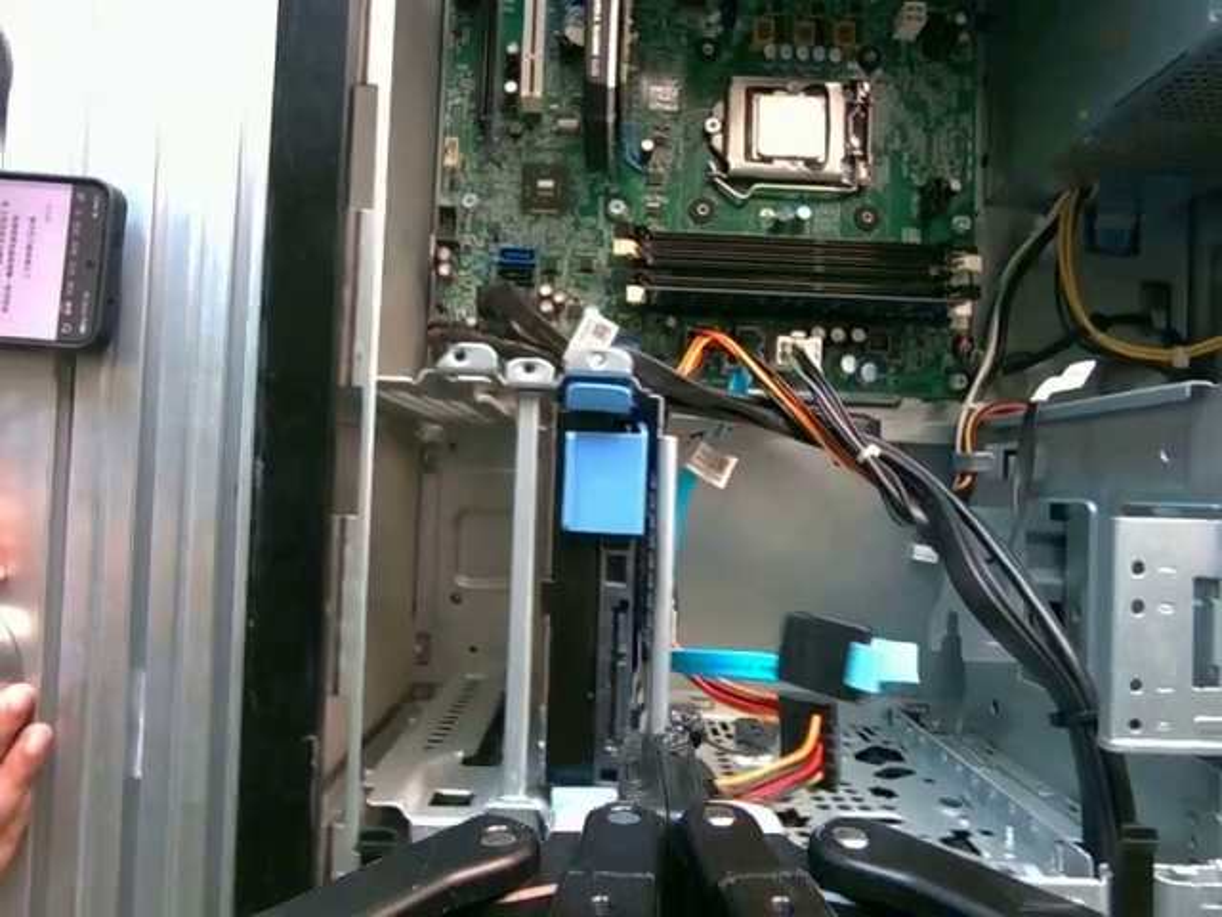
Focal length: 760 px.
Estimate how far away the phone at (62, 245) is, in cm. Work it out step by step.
Physical size ~ 7.8 cm
Opposite edges: (62, 176), (62, 346)
Apparent size = 346 - 176 = 170 px
Distance from the camera = focal length * physical size / apparent size = 760 * 7.8 / 170 = 34.9 cm
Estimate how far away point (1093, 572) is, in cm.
24.8
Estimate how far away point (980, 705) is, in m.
0.330
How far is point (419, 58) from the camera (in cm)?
31.7
